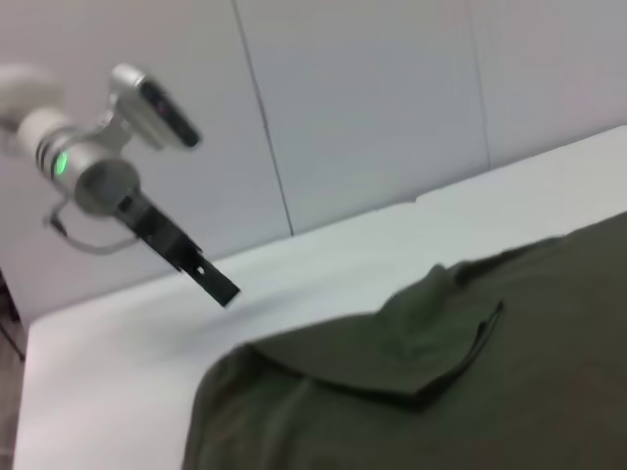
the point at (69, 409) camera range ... 21.9 inches
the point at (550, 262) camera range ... 24.5 inches
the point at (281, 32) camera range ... 35.2 inches
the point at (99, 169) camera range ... 22.3 inches
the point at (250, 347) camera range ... 21.3 inches
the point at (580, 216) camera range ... 29.3 inches
